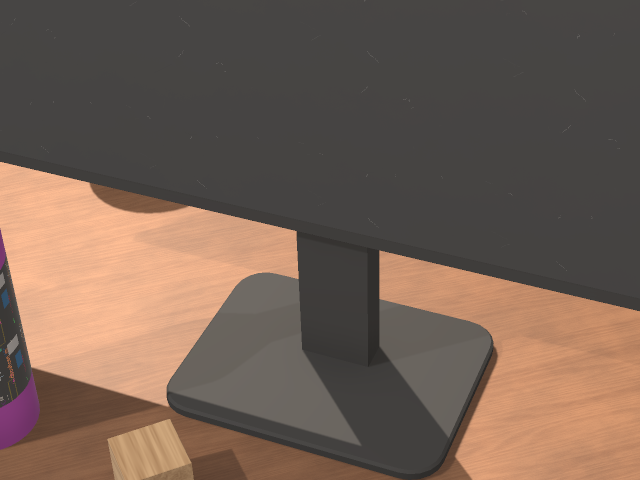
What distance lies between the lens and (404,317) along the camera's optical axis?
3.532ft

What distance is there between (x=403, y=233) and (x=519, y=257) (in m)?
0.082

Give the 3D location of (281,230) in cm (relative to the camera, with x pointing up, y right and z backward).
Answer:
(0.8, -3.4, -118.6)

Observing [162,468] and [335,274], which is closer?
[162,468]

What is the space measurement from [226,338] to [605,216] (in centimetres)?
34.3

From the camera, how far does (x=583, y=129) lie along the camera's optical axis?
0.820 meters

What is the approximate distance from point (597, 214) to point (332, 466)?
0.885 feet

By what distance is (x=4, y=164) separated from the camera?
127.8cm

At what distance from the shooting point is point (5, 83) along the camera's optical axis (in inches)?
38.96

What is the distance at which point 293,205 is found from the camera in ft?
3.117

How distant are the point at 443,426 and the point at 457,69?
285 mm

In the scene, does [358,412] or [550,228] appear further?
[358,412]

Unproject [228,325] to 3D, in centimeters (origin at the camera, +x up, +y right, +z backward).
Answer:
(-6.8, -7.3, -107.5)

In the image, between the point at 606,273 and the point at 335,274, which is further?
the point at 335,274

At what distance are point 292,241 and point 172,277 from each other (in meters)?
0.110

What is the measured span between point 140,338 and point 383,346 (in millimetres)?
196

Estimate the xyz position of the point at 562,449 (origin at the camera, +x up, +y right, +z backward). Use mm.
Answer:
(-151, 175, -975)

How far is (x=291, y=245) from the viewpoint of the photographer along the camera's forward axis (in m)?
1.169

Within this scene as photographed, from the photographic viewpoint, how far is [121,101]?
0.955m

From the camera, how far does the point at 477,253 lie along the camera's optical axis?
0.911 meters

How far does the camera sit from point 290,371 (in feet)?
3.385
